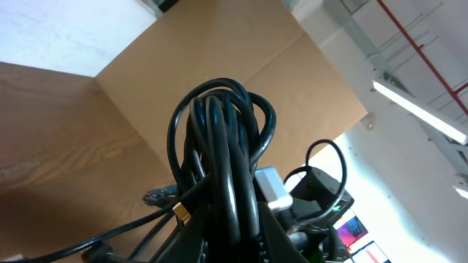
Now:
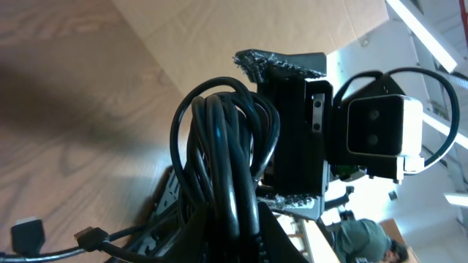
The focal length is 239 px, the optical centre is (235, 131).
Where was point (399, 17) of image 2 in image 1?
[393, 101]
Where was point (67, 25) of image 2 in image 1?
[97, 154]
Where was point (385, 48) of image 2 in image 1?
[390, 129]
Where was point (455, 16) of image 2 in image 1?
[444, 94]
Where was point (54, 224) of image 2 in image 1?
out of view
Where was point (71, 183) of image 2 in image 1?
out of view
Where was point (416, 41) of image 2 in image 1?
[418, 119]
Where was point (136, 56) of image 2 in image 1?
[151, 170]
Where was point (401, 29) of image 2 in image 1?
[399, 111]
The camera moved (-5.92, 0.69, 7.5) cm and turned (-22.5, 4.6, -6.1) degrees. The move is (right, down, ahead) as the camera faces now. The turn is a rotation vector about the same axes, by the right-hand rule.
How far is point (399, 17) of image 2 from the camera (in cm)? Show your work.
Match in image 1: (393, 101)
Lens distortion: small
Without the rotation = (393, 101) rotated by (22.5, -4.6, 6.1) degrees = (391, 18)
Disparity in x = 391 - 399 = -8 px, too small to triangulate
Depth by eye ≈ 318.6 cm
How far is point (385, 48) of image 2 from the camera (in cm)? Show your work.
Match in image 1: (390, 129)
Lens distortion: small
Without the rotation = (390, 129) rotated by (22.5, -4.6, 6.1) degrees = (378, 49)
Disparity in x = 378 - 385 = -7 px, too small to triangulate
Depth by eye ≈ 335.2 cm
